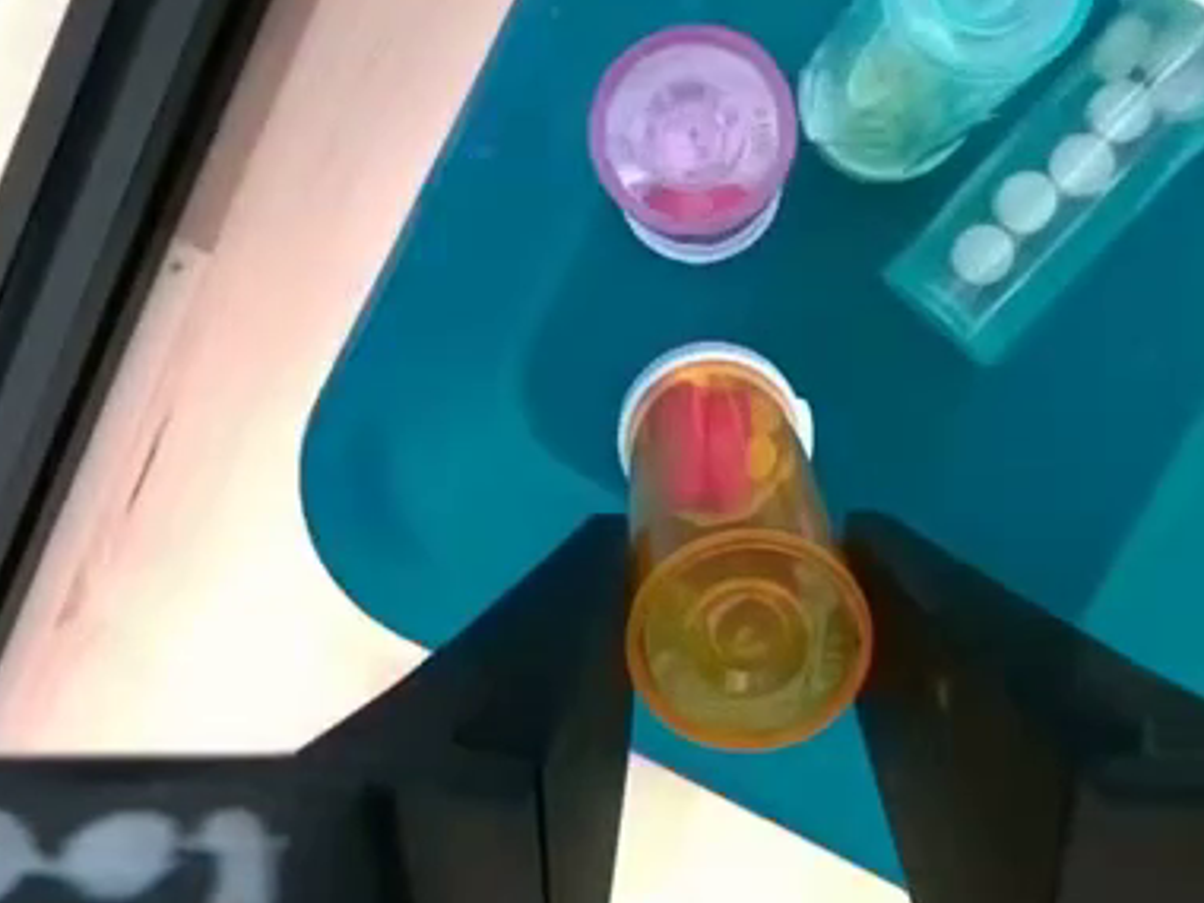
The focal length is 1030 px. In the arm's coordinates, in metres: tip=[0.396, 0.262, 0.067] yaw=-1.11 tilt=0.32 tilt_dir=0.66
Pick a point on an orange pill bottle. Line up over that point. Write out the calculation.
Orange pill bottle: pixel (736, 565)
Going straight down, the gripper lands at: (752, 565)
Gap right in the picture: about -0.002 m
Gap up in the picture: about 0.004 m
Picture right, in the arm's axes = (cos(yaw), sin(yaw)) = (cos(-1.11), sin(-1.11)) = (0.445, -0.896)
Picture up, in the arm's axes = (-sin(yaw), cos(yaw)) = (0.896, 0.445)
Move = gap right * picture right + gap up * picture up = -0.002 * (0.445, -0.896) + 0.004 * (0.896, 0.445) = (0.003, 0.004) m
Goal = tip + move = (0.396, 0.262) + (0.003, 0.004) = (0.399, 0.266) m
Length of the move = sqrt(0.003^2 + 0.004^2) = 0.005 m
Lined up already (within 0.02 m)? 0.005 < 0.02, so yes
